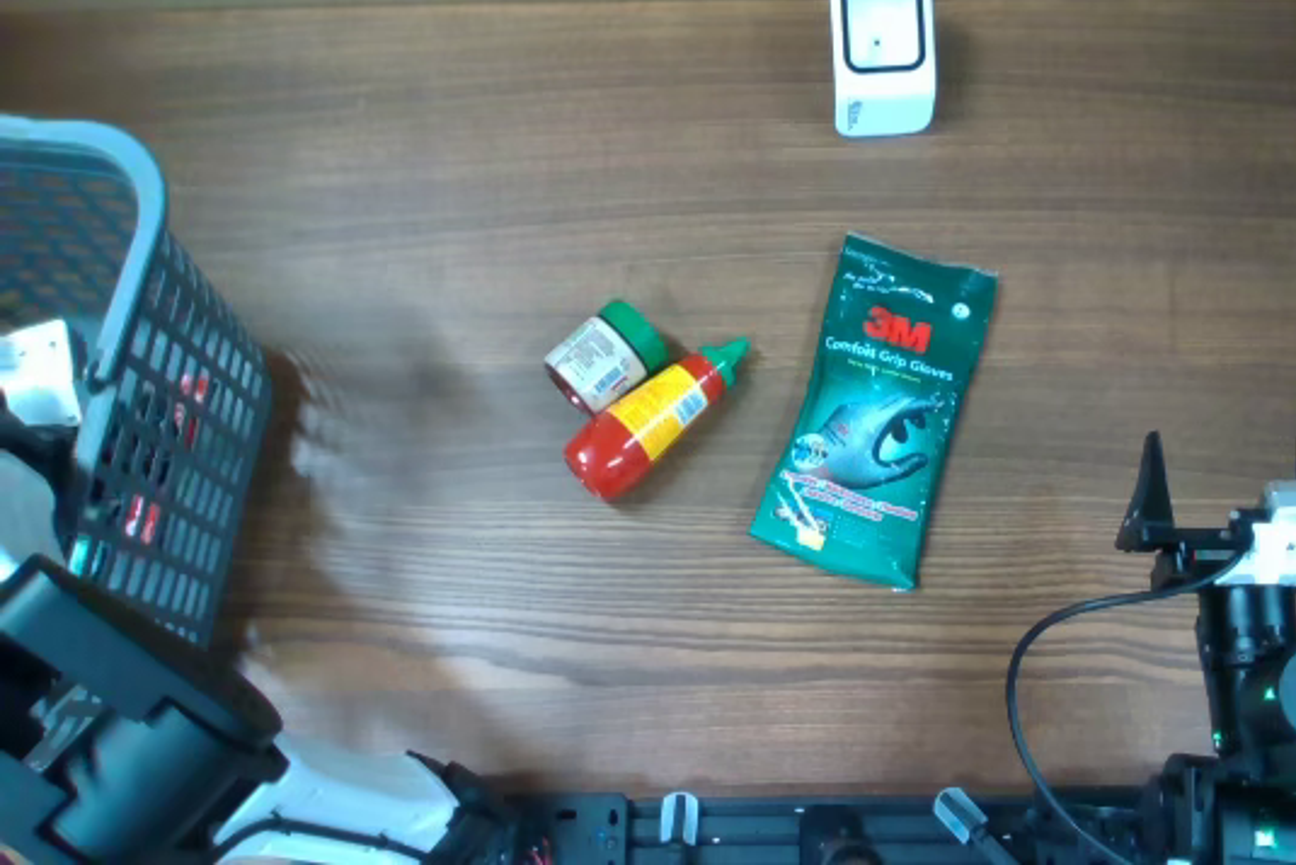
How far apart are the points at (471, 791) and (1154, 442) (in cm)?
50.0
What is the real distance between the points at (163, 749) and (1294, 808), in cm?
58.7
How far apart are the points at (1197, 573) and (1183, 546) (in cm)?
2.3
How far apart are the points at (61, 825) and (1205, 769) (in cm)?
57.8
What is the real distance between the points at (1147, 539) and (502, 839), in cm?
46.9
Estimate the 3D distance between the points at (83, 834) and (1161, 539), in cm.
58.7
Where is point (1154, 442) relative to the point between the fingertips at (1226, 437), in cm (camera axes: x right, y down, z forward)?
-5.2, 0.3, -0.8
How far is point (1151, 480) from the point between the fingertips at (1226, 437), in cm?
7.3
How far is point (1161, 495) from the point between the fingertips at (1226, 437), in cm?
7.8
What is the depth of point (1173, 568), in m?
0.684
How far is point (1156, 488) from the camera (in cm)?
70.6
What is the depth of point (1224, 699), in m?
0.667
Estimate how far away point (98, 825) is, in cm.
45.0
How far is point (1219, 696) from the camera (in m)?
0.671
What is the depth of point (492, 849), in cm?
74.3
